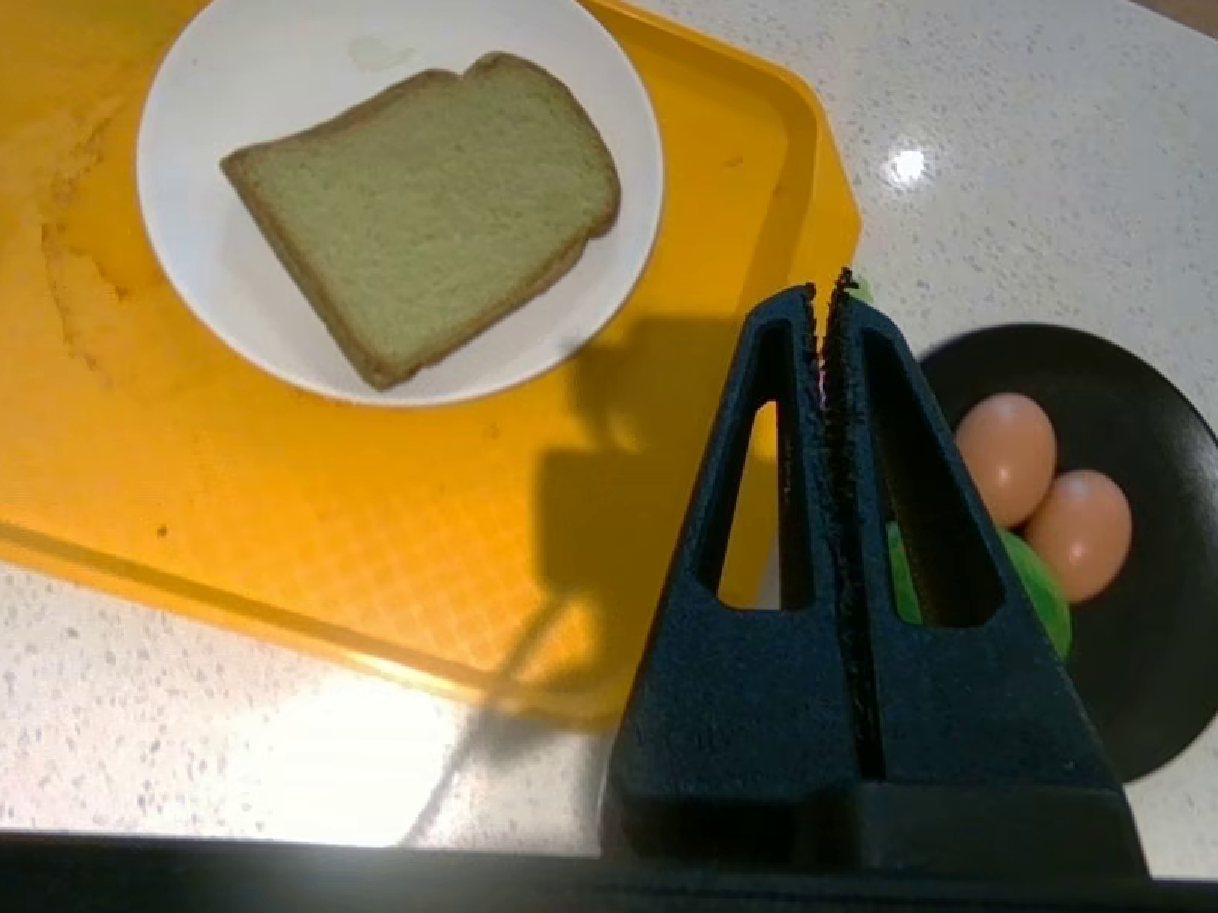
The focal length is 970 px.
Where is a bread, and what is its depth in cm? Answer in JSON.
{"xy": [434, 202], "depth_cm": 38.2}
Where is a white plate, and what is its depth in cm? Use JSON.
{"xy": [367, 11], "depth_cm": 39.9}
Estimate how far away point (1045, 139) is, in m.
0.483
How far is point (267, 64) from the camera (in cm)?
38.6
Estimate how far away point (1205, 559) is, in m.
0.443
